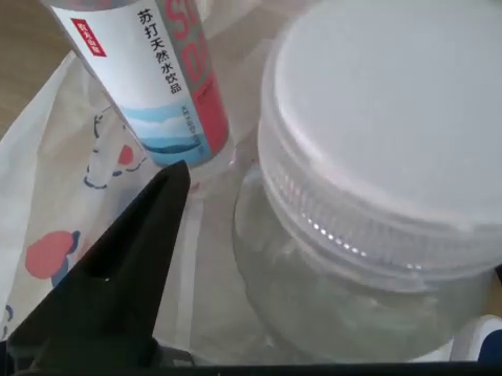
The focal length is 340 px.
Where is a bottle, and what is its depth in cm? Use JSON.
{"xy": [135, 37], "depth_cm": 13.3}
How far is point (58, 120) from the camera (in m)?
0.188
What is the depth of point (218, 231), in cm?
23.1
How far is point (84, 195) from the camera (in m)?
0.206
